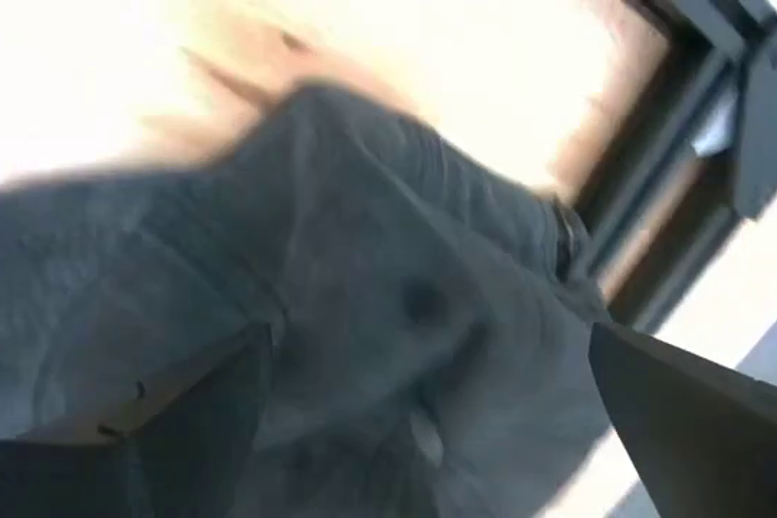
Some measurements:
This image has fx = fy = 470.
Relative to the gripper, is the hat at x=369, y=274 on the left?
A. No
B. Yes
B. Yes
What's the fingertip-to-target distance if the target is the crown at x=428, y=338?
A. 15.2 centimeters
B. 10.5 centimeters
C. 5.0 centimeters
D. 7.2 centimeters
D. 7.2 centimeters
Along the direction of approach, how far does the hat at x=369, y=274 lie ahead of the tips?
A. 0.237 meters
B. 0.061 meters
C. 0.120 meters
B. 0.061 meters
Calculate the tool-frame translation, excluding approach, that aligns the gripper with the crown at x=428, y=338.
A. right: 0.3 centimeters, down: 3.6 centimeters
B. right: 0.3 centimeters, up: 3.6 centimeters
A. right: 0.3 centimeters, down: 3.6 centimeters
